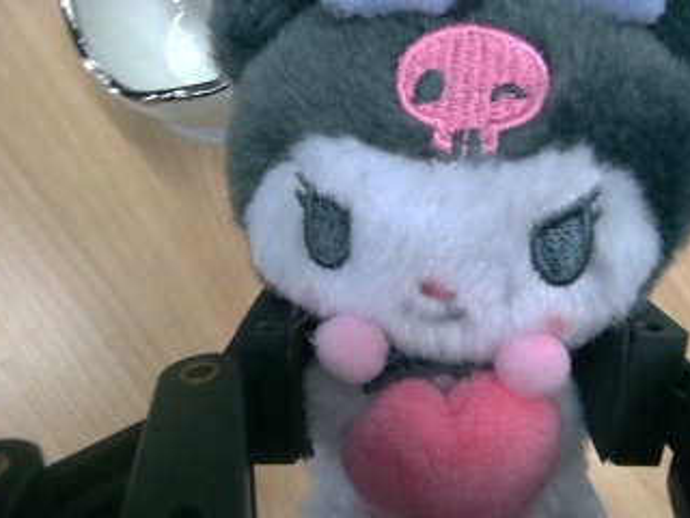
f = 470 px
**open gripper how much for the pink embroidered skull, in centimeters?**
1.6

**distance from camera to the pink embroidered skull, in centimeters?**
6.2

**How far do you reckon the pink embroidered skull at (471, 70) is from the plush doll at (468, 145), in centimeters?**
1.0

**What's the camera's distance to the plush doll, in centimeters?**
6.4

